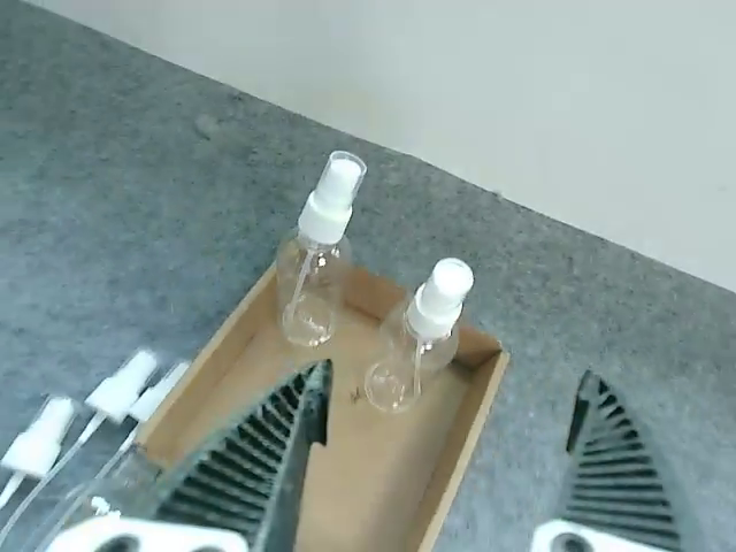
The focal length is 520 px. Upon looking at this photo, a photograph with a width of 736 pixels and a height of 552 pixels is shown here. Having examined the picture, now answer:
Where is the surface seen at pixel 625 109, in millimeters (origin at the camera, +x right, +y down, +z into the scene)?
(161, -110, 345)

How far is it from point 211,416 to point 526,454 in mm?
194

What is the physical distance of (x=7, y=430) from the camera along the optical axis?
0.282m

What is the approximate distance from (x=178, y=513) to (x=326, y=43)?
0.374m

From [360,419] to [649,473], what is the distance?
24.6 cm

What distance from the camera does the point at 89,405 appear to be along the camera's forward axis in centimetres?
29.5

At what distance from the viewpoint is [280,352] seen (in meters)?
0.331

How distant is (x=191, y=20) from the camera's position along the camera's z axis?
41.2cm

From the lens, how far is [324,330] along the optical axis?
0.328 metres

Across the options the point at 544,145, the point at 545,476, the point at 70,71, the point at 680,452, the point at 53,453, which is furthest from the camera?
the point at 70,71

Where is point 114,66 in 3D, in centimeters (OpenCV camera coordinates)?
(-22.3, -17.5, 43.4)

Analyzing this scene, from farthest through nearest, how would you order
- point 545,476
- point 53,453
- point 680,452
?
point 680,452 → point 545,476 → point 53,453

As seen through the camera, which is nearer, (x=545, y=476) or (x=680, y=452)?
(x=545, y=476)

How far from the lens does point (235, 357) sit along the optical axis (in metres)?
0.319

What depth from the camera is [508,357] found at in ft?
1.029

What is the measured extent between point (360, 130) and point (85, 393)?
279 mm

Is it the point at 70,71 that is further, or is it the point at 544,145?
the point at 70,71

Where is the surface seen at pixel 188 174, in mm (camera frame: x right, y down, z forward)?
(-145, -77, 391)

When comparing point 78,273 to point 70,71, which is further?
point 70,71

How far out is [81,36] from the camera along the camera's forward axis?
1.462ft

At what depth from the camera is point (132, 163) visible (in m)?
0.386

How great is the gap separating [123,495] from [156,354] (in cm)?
8.5

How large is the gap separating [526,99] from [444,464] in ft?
0.820
